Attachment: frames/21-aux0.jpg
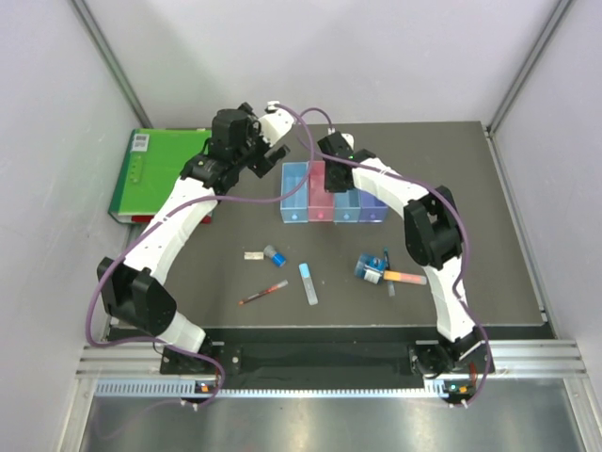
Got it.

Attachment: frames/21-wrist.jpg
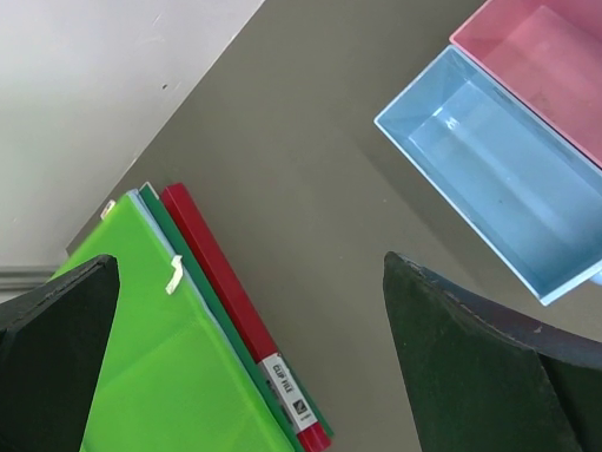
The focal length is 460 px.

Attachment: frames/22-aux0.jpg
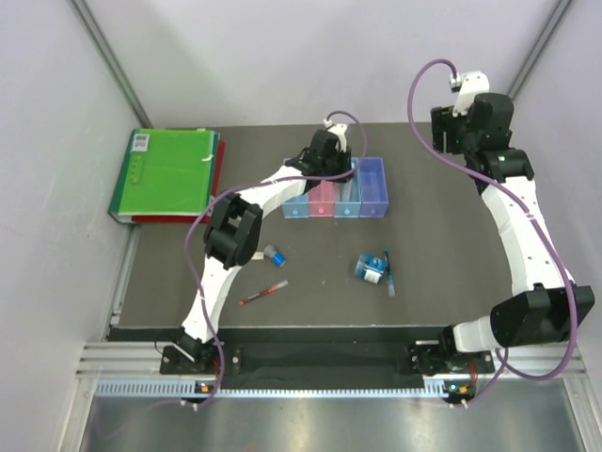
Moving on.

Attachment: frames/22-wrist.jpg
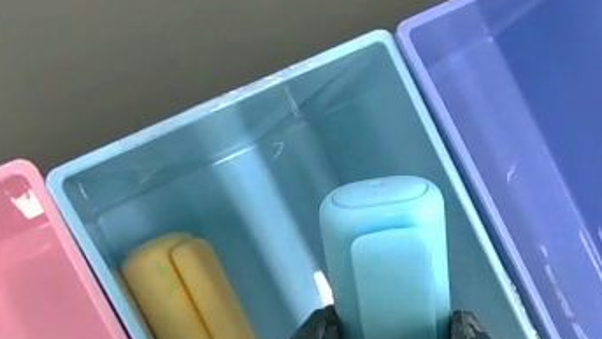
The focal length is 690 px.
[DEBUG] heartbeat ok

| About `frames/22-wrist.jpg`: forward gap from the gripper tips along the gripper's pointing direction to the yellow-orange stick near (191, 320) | 1.5cm |
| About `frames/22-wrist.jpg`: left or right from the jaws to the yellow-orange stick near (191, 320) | left |
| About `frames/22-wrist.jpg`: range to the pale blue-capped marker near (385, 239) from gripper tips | 3.1cm |
